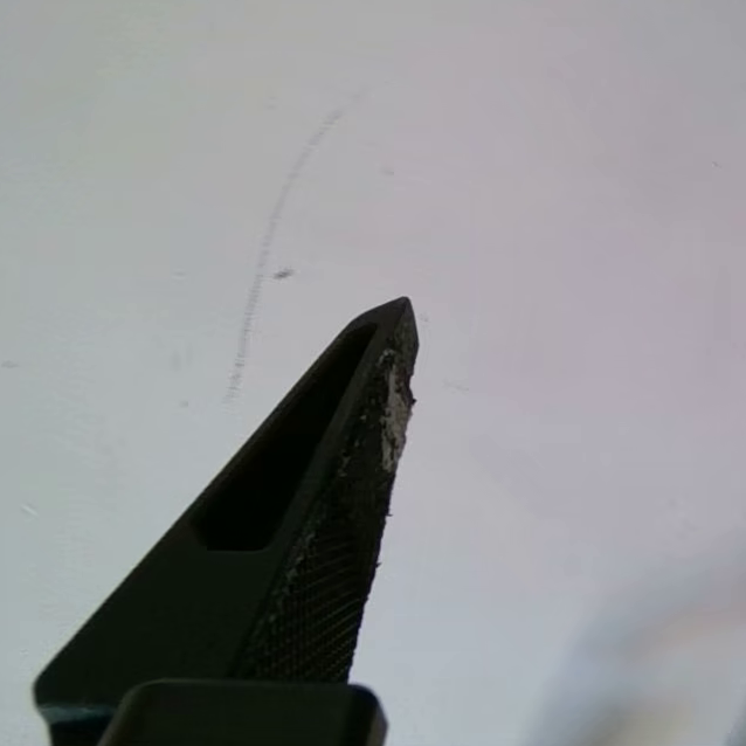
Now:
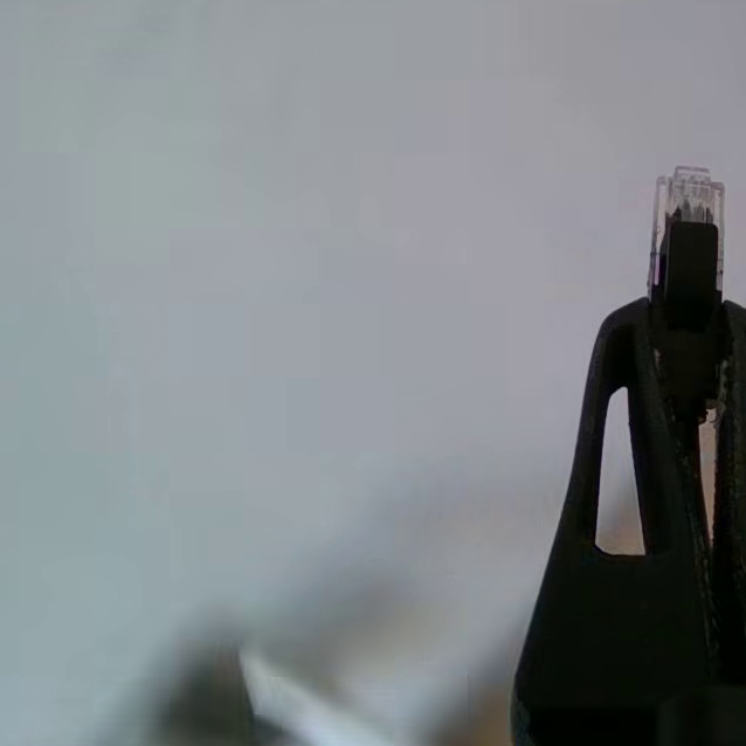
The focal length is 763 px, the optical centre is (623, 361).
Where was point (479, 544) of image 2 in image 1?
[691, 641]
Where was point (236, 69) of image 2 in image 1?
[330, 309]
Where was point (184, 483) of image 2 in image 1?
[409, 670]
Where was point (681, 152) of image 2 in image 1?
out of view
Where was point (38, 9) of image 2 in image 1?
[166, 333]
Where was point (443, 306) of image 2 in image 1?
[584, 440]
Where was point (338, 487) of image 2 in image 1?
[541, 632]
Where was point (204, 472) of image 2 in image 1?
[422, 656]
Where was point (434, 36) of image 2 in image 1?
[491, 196]
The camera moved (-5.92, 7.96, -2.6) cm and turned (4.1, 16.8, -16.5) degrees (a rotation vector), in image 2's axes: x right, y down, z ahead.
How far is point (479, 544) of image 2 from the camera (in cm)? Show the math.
Same point in image 1: (691, 641)
Lens distortion: small
Without the rotation = (691, 641) rotated by (-4.1, -16.8, 16.5) degrees = (369, 690)
Shift in y = 690 − 544 = 146 px
Pixels from centre = 690 − 361 = 329 px
Depth = (focal length × move down − pixels from centre × move ahead) ÷ shift = (763 × 7.96 − 329 × (-2.6)) ÷ 146 = (6073.48 − (-855.4)) ÷ 146 = 6928.88 ÷ 146 = 47.5 cm
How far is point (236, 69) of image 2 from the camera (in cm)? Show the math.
Same point in image 1: (330, 309)
Lens distortion: small
Without the rotation = (330, 309) rotated by (-4.1, -16.8, 16.5) degrees = (63, 229)
Shift in x = 63 − 236 = -173 px
Pixels from centre = 63 − 623 = -560 px
Depth = (focal length × move right − pixels from centre × move ahead) ÷ shift = (763 × (-5.92) − (-560) × (-2.6)) ÷ (-173) = (-4516.96 − 1456) ÷ (-173) = -5972.96 ÷ (-173) = 34.5 cm
